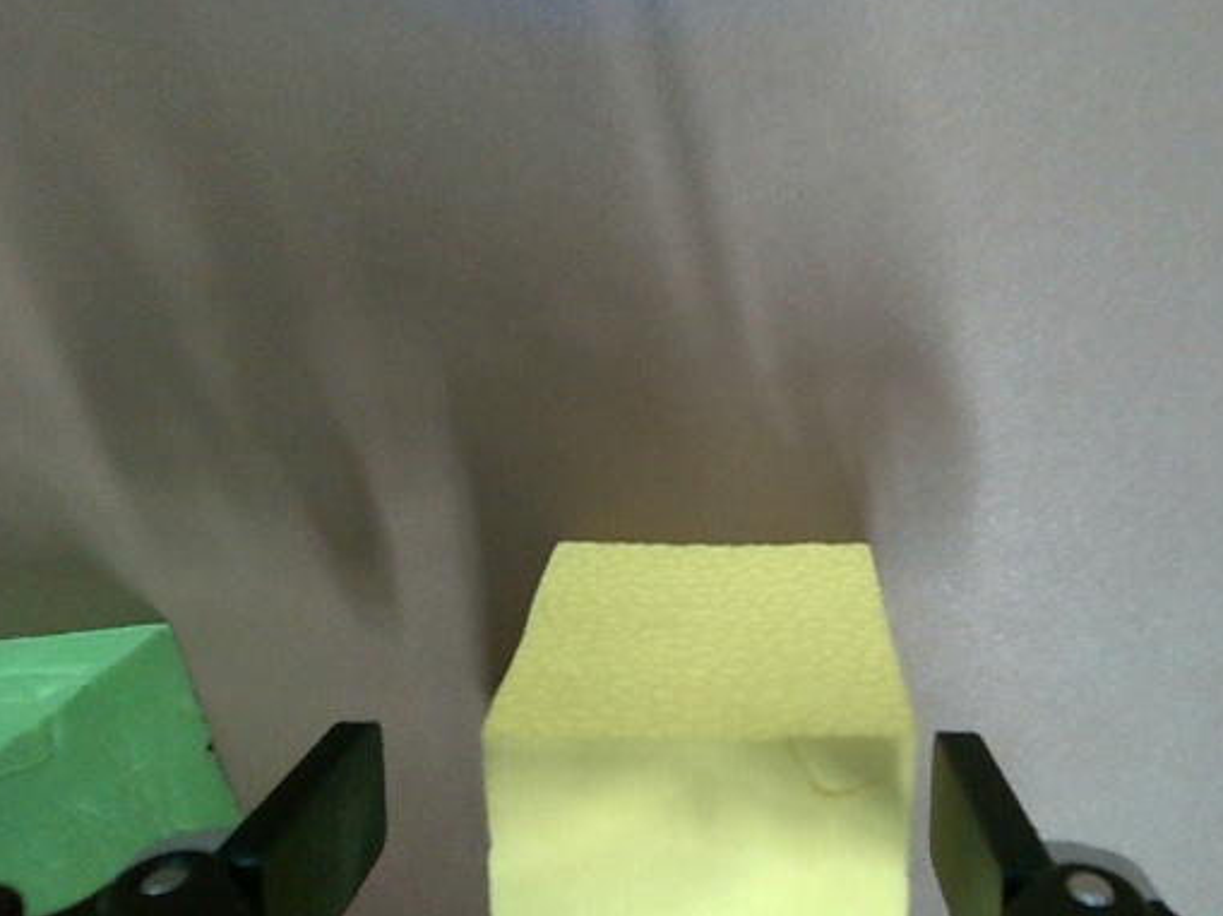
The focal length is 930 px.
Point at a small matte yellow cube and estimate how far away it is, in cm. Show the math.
Pixel: (697, 739)
Opposite edges: (486, 768), (911, 768)
Size in pixels = 911 − 486 = 425 px
Physical size ≈ 5.6 cm
Distance from the camera = focal length × physical size ÷ size in pixels = 930 × 5.6 ÷ 425 = 12.3 cm
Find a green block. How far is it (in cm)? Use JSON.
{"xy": [78, 763], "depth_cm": 16.0}
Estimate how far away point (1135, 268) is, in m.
0.158
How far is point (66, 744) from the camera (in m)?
0.158
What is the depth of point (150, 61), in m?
0.153
